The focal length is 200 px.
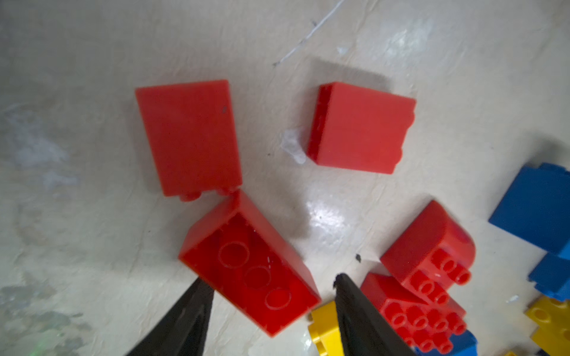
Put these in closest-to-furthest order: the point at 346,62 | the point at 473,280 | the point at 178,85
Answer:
the point at 178,85 < the point at 346,62 < the point at 473,280

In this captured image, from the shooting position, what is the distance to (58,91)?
0.250 ft

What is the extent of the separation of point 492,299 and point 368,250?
130 millimetres

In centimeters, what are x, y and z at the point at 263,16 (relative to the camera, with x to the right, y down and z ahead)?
(-0.5, -5.9, 8.0)

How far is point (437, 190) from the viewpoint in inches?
4.70

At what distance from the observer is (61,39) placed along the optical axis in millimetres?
72

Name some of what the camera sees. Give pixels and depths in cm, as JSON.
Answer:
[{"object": "upturned red brick", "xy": [249, 262], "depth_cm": 8.7}]

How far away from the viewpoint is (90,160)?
85 millimetres

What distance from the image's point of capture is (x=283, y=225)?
0.357ft

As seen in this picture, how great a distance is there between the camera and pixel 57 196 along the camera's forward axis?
8.7 centimetres

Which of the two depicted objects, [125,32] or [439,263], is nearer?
[125,32]

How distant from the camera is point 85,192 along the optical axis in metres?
0.088

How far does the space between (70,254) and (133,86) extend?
0.081 metres

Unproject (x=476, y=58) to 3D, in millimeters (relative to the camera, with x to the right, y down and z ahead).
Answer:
(100, -53, 99)

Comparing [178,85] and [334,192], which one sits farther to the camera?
[334,192]

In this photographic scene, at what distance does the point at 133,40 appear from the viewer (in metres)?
0.075

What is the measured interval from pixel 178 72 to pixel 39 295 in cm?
12.3

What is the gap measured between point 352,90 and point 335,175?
0.042 m
